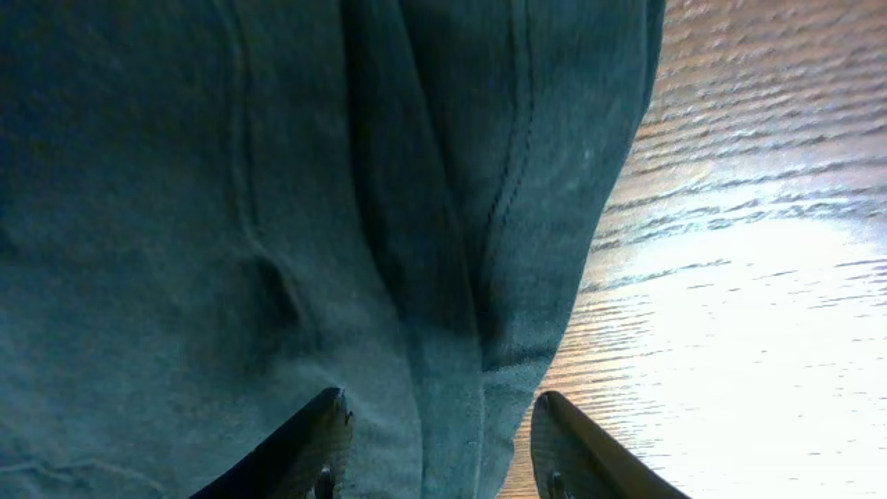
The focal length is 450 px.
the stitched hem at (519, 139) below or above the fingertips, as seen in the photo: above
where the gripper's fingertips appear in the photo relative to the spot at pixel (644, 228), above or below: below
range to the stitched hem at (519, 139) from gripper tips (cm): 5.9
